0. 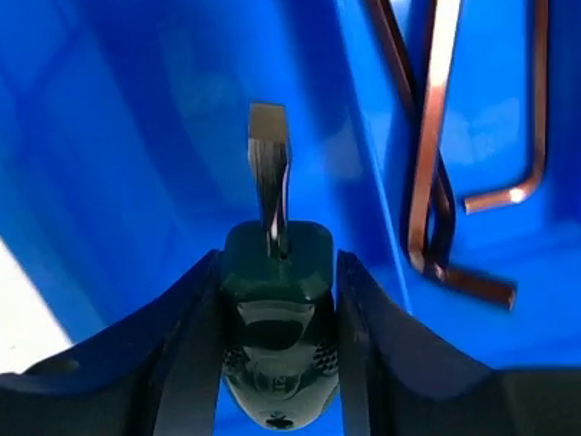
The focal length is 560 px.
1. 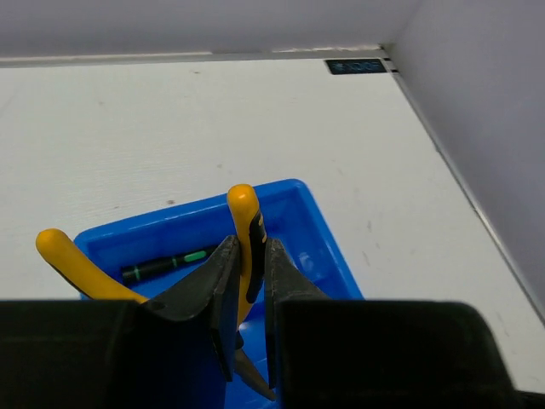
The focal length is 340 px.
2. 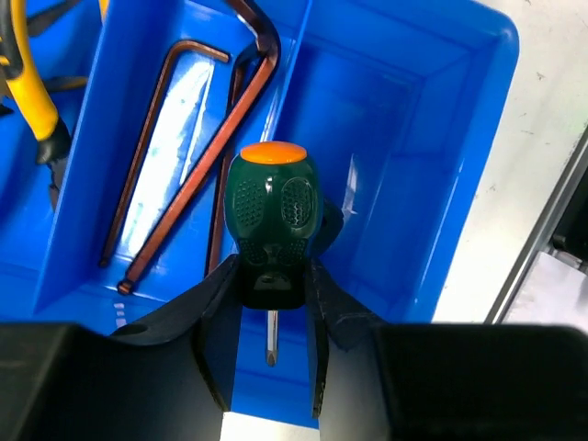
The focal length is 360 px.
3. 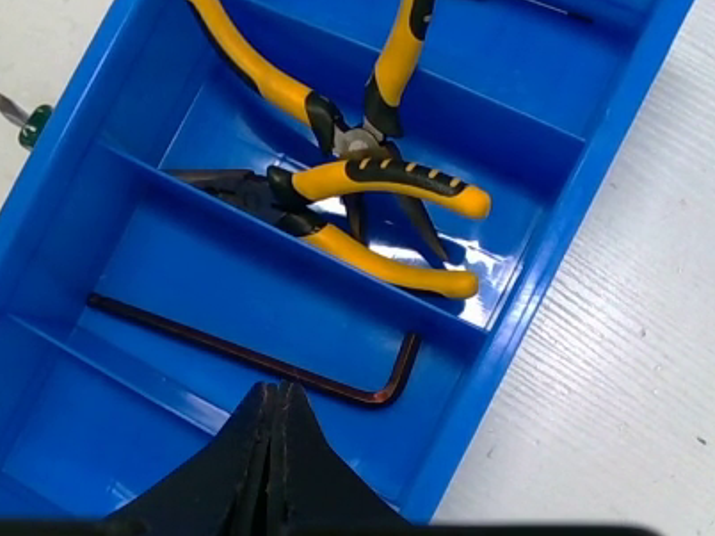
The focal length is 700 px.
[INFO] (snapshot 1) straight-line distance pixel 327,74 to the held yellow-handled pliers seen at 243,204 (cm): 45.0
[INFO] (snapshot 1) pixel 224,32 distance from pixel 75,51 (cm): 21.1
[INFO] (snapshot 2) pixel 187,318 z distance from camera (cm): 8.1
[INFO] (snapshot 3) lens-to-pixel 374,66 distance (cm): 28.2
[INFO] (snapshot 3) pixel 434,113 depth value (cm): 31.0
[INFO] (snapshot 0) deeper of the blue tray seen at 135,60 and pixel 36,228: blue tray seen at 135,60
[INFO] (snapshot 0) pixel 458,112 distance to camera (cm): 20.7
